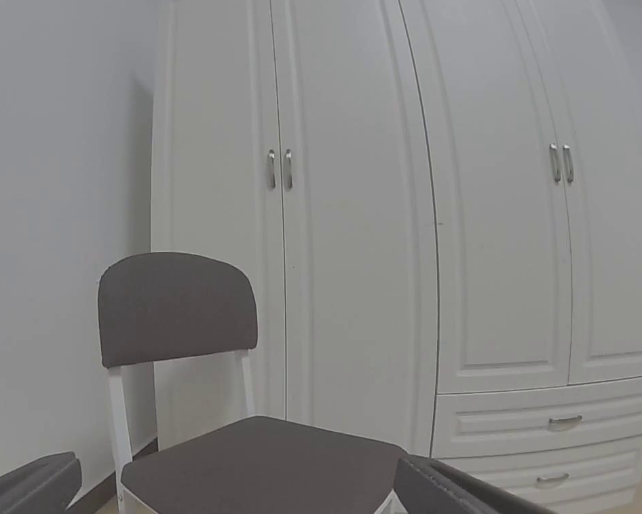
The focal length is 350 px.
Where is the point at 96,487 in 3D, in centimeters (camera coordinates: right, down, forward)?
(-68.2, 74.0, 82.0)

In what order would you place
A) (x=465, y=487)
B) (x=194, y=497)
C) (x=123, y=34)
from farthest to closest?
1. (x=123, y=34)
2. (x=194, y=497)
3. (x=465, y=487)

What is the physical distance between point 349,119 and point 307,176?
7.92 inches

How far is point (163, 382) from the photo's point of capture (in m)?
0.914

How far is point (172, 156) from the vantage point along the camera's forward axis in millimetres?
970

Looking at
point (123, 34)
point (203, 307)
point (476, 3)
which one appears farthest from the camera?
point (123, 34)

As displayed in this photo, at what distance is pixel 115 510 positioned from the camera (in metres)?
0.828

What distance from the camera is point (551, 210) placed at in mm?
926

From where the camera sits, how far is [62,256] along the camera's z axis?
81.6 cm

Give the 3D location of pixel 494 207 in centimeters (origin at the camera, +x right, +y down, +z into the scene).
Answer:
(46.7, -13.5, 93.2)

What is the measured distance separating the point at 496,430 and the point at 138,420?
1.160m

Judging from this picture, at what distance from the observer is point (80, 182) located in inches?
35.80

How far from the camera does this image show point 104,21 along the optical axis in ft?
3.350

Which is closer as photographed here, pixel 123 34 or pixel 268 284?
pixel 268 284

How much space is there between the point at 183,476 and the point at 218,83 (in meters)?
1.026

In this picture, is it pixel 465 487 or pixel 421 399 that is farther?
pixel 421 399

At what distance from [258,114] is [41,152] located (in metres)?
0.623

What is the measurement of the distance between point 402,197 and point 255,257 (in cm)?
42.0

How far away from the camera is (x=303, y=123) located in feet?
3.161

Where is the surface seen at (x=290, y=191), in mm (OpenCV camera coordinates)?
(-80, -176, 950)

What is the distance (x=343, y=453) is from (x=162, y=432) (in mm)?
628

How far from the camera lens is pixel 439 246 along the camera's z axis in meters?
0.928
